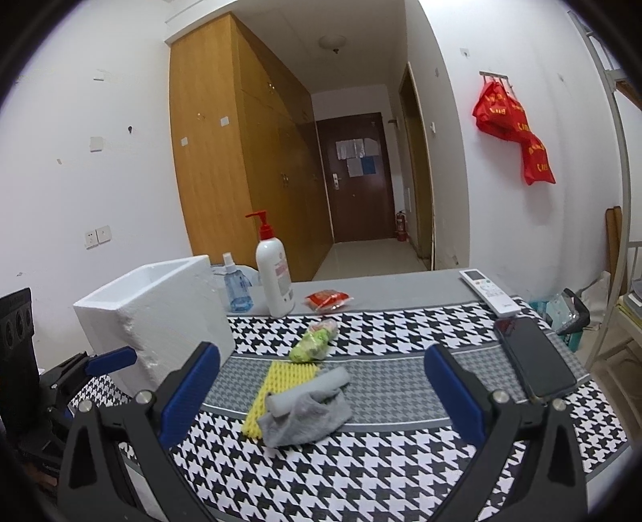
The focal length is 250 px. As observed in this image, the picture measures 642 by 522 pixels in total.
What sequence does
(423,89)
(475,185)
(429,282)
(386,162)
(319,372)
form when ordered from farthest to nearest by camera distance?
1. (386,162)
2. (423,89)
3. (475,185)
4. (429,282)
5. (319,372)

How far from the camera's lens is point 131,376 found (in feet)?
0.721

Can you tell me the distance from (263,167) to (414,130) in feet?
5.701

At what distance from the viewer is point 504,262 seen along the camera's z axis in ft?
3.740

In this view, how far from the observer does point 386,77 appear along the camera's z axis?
8.703 feet

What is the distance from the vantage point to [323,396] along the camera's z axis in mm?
237

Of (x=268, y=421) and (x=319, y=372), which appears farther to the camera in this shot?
(x=319, y=372)

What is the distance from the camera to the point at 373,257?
307.8 cm

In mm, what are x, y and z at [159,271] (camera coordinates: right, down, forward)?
(-270, -3, 347)

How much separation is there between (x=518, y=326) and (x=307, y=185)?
109.22 inches

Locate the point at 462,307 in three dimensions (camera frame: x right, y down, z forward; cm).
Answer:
(24.5, 6.0, 37.7)

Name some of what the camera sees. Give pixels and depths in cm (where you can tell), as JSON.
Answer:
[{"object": "dark phone", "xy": [533, 361]}, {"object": "white pump bottle", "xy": [275, 276], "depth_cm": 43.2}, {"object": "yellow foam net", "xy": [280, 385]}, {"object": "red packet", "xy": [329, 301], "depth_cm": 44.1}, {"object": "remote", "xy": [487, 290], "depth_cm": 37.2}, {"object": "grey sock", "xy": [306, 409], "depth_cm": 20.3}]

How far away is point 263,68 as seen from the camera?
1.558 m

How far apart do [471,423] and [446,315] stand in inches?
13.61

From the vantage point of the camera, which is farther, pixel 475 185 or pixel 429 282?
pixel 475 185

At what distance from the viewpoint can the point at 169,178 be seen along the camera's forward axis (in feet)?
4.577

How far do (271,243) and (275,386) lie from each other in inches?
9.69

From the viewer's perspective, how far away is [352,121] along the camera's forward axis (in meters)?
3.282
